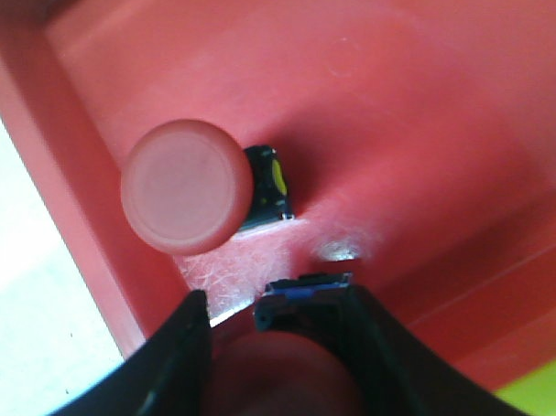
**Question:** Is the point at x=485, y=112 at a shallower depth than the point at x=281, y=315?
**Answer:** no

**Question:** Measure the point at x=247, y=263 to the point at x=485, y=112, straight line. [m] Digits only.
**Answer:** 0.116

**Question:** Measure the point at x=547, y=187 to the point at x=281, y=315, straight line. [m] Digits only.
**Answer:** 0.124

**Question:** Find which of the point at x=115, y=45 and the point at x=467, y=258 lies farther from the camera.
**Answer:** point at x=115, y=45

